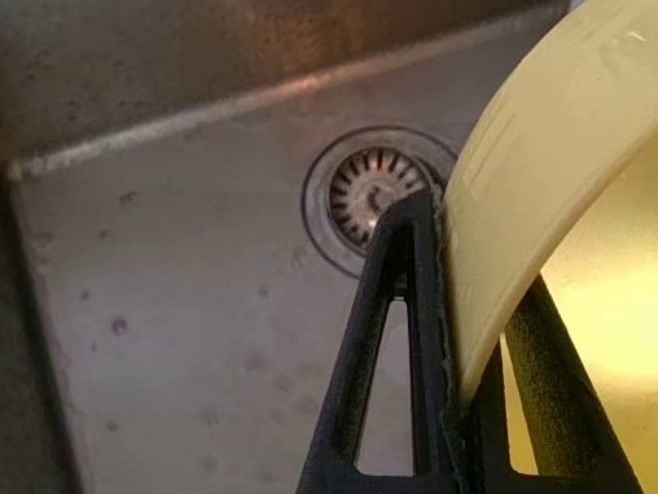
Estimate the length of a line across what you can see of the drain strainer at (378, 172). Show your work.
Physical size: about 10.5 cm
Edges: (313, 240), (418, 132)
Apparent size = sqrt((418 - 313)^2 + (240 - 132)^2) = 151 px
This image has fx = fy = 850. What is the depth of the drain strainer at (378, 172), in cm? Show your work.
Distance from the camera = focal length * physical size / apparent size = 850 * 10.5 / 151 = 59.1 cm
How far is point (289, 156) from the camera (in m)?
0.56
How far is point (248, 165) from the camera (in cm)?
56.1
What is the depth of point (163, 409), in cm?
50.3
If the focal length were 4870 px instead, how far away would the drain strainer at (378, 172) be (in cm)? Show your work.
Distance from the camera = focal length * physical size / apparent size = 4870 * 10.5 / 151 = 338.6 cm
